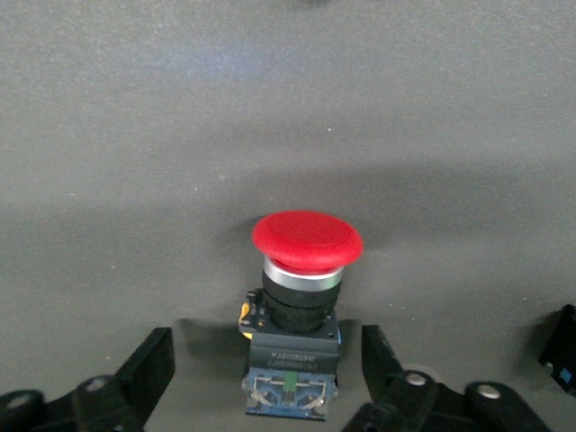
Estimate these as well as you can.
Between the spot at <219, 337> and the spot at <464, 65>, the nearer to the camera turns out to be the spot at <464, 65>.
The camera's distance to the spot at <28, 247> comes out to 145 mm.
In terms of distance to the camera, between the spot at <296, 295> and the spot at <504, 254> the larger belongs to the spot at <504, 254>.
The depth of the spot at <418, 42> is 122 mm.
